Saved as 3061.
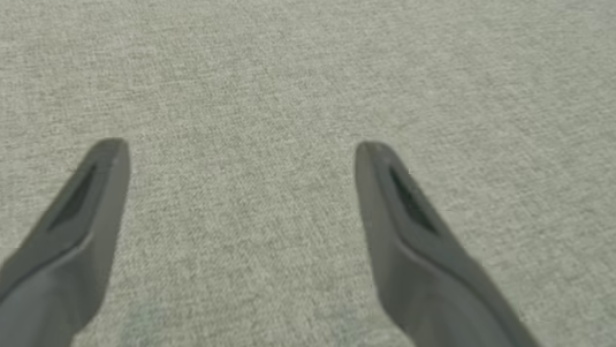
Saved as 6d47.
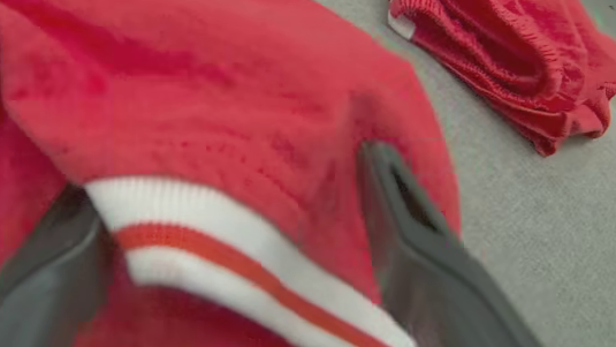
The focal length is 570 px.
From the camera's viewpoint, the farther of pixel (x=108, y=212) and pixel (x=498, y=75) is pixel (x=498, y=75).
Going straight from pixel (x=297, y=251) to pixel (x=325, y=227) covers 0.8 cm.
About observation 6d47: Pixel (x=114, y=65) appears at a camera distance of 9.0 cm.
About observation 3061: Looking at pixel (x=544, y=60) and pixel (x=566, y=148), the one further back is pixel (x=544, y=60).
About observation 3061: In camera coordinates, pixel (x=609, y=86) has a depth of 23.8 cm.
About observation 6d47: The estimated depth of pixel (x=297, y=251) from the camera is 9.6 cm.
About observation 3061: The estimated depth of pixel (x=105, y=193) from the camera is 8.7 cm.
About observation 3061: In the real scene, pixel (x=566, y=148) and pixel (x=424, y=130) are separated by 5.0 cm, point to point.
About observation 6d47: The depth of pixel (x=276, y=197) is 9.2 cm.
